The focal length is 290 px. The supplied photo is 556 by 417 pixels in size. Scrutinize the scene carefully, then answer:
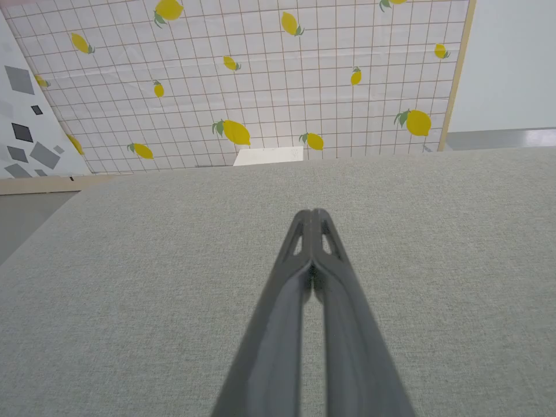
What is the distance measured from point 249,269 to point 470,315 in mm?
193

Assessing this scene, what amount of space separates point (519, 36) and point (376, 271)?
1.097 metres

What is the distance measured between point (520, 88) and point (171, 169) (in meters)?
1.307

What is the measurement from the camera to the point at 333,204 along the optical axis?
337mm

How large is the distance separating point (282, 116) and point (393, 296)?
769 millimetres

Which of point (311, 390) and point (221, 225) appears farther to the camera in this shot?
point (221, 225)

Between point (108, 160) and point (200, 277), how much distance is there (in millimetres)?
1001

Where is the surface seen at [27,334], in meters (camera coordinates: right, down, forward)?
(-0.222, 0.112, 0.262)

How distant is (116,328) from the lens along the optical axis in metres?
0.253

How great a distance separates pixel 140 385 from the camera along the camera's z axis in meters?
0.214

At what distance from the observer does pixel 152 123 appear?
96.0cm

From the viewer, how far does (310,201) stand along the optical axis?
34.9 centimetres

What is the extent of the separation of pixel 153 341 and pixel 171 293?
45mm

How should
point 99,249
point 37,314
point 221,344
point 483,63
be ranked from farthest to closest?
point 483,63 → point 99,249 → point 37,314 → point 221,344

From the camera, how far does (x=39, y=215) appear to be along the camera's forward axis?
1120 millimetres

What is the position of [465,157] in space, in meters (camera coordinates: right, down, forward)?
(0.279, -0.075, 0.395)

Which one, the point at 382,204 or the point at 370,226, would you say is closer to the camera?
the point at 370,226

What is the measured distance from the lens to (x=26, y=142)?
1.064m

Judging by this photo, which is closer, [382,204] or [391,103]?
[382,204]

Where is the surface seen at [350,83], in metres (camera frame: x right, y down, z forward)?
(0.216, -0.373, 0.816)

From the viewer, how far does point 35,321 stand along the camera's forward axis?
27.2cm

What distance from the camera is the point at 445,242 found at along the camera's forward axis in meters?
0.267

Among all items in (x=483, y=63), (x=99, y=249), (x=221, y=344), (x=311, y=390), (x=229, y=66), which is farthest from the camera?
(x=483, y=63)
